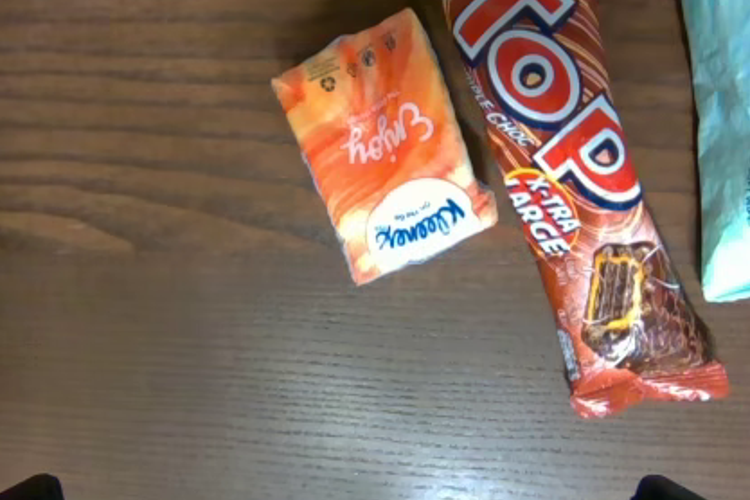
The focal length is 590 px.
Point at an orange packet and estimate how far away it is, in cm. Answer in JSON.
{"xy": [362, 96], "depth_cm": 18.3}
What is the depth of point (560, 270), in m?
0.20
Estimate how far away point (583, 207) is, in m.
0.19
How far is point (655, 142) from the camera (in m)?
0.20
